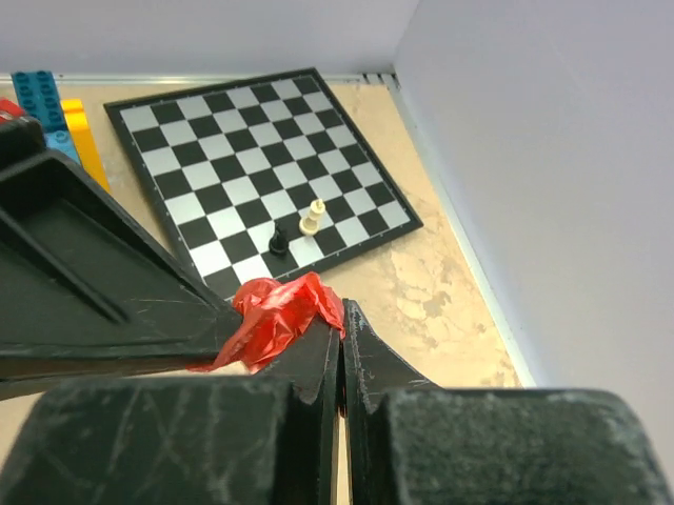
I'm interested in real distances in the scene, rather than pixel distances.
* **pixel (334, 21) / pixel (423, 202) distance:** 13 in
* **pixel (272, 201) vs pixel (334, 21) closest:** pixel (272, 201)
* **more distant: pixel (430, 199) or pixel (546, 210):** pixel (430, 199)
